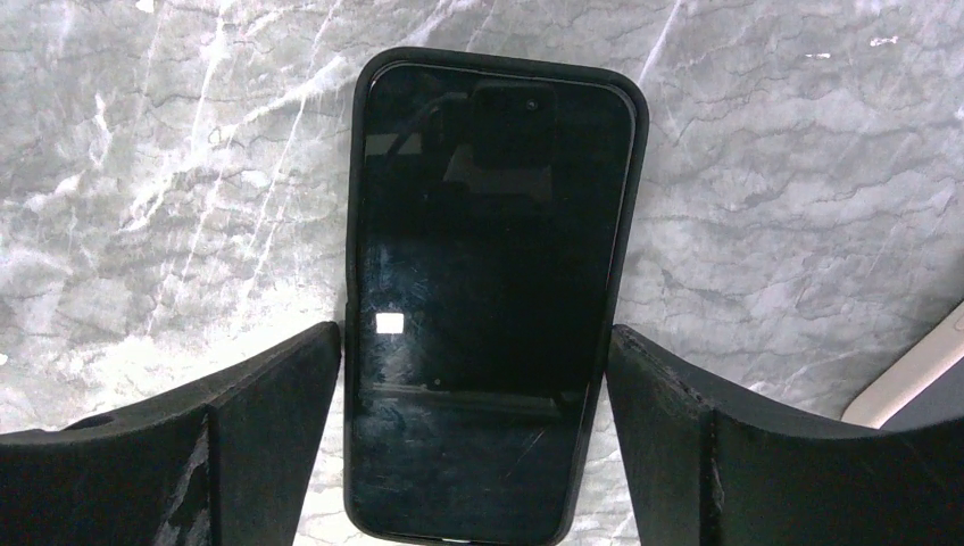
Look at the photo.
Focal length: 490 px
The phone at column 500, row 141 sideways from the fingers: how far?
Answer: right: 0.8cm
